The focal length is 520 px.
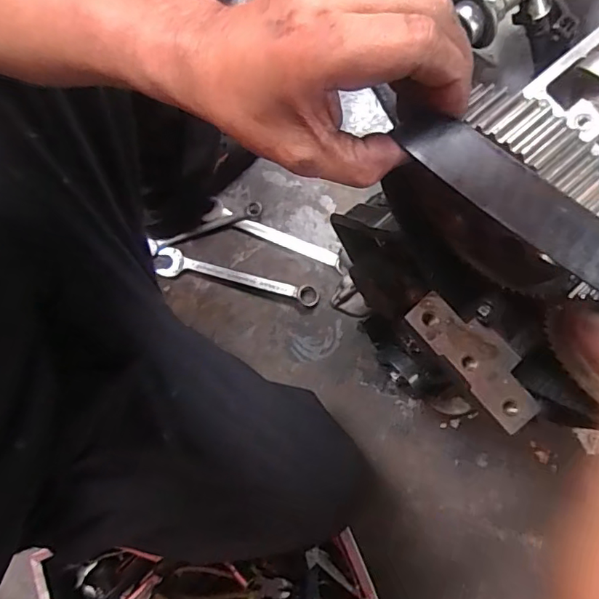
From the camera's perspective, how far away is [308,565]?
68.5cm

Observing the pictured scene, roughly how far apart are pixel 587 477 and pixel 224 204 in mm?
775

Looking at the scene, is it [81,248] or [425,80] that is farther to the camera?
[81,248]

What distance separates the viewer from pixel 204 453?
1.605 feet

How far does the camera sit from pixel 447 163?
0.237 m

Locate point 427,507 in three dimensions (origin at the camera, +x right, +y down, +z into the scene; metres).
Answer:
(0.197, 0.321, 0.804)

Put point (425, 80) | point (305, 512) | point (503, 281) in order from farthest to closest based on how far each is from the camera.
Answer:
point (305, 512)
point (503, 281)
point (425, 80)

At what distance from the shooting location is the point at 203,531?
509mm

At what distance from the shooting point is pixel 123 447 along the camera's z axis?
0.467m

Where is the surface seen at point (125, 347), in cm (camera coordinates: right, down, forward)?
(-15.9, 4.3, 47.5)

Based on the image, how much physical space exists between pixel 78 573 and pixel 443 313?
2.270ft

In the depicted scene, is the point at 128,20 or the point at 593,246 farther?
the point at 128,20

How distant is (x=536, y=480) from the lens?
2.572 feet

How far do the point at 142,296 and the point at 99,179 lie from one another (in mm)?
116

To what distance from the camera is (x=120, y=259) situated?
1.639 ft

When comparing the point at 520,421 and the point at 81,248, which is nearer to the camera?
the point at 520,421

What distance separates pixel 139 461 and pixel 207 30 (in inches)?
14.66

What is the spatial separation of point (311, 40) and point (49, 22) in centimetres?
16.6

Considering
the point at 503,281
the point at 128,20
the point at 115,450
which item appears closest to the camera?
the point at 128,20

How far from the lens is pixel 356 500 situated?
66.5 cm

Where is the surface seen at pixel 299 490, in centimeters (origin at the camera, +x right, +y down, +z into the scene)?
(0.0, 20.4, 55.6)

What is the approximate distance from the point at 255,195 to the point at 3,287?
0.521 m

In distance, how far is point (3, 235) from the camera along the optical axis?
44.3 centimetres
